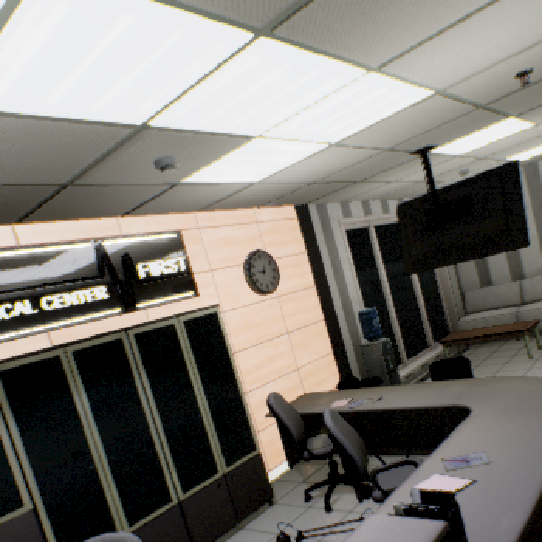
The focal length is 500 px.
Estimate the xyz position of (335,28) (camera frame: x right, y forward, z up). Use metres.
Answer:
(0.32, 2.54, 1.12)

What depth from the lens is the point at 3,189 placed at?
350 centimetres

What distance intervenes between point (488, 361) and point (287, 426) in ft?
17.8

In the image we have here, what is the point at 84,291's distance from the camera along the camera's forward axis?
4.62m

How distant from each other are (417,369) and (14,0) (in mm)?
8354

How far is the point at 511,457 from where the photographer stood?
2.90 meters

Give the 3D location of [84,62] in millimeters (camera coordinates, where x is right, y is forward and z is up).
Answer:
(-767, 2267, 840)

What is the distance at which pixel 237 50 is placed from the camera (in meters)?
2.53

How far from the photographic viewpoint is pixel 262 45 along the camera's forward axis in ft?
8.26

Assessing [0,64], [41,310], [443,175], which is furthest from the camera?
[443,175]

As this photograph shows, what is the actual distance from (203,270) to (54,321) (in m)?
1.84

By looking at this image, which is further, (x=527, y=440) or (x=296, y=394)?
(x=296, y=394)

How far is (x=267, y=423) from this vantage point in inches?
232

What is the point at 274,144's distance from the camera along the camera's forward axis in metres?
4.12

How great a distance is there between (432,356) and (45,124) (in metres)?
8.10

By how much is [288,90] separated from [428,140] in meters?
2.77

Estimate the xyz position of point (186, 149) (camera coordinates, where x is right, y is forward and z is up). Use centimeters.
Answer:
(-58, 367, 81)

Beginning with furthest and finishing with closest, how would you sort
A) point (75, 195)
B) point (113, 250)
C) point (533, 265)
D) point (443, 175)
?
point (533, 265) > point (443, 175) > point (113, 250) > point (75, 195)

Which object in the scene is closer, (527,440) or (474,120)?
(527,440)

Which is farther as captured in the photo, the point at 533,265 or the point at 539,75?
the point at 533,265

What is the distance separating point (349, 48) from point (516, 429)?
2687 mm

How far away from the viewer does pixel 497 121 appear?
5.41 m

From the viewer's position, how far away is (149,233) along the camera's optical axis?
539 centimetres
